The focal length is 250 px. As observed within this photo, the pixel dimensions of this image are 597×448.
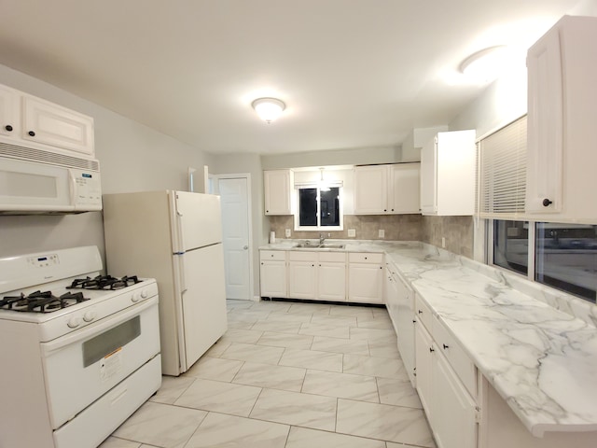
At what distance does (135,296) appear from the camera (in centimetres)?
185

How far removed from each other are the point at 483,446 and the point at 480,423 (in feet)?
0.27

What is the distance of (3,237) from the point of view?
1582 millimetres

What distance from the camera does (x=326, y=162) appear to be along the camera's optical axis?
4.07m

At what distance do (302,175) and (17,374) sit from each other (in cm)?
374

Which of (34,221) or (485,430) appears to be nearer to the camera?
(485,430)

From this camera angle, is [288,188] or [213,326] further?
[288,188]

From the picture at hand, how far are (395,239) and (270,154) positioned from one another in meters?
2.50

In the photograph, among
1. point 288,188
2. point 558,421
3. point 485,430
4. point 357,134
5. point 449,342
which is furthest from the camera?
point 288,188

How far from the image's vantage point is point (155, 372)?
202cm

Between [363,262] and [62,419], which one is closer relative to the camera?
[62,419]

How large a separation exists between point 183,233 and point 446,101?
2672 millimetres

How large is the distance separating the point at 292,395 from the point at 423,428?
946 mm

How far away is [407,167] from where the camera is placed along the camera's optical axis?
3.63 m

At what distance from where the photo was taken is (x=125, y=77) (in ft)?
5.90

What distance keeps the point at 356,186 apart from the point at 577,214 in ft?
9.93

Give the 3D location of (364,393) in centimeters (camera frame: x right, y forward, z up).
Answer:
(53, 199, -136)

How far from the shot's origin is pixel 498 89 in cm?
185

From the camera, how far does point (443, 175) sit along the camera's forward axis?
2.16 m

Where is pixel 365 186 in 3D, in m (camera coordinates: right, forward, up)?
(1.03, 3.82, 0.58)

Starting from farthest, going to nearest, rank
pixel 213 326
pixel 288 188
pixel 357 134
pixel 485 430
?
1. pixel 288 188
2. pixel 357 134
3. pixel 213 326
4. pixel 485 430

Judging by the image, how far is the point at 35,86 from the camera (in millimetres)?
1783

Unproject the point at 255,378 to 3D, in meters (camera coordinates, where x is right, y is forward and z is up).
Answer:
(-0.39, 2.21, -1.38)
